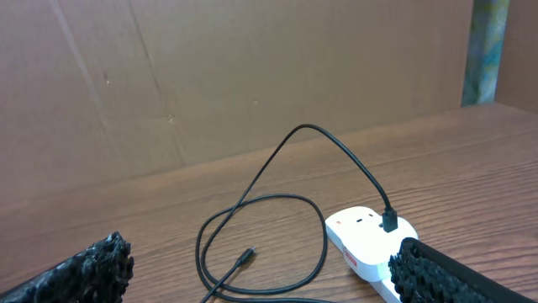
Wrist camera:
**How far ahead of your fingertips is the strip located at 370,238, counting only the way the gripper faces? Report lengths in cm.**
Around 13.4 centimeters forward.

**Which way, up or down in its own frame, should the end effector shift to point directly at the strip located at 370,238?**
In the gripper's own frame, pointing straight at the strip located at 370,238 requires the gripper to move down.

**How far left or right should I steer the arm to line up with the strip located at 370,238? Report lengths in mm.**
100 millimeters to the right to line up with the strip located at 370,238.

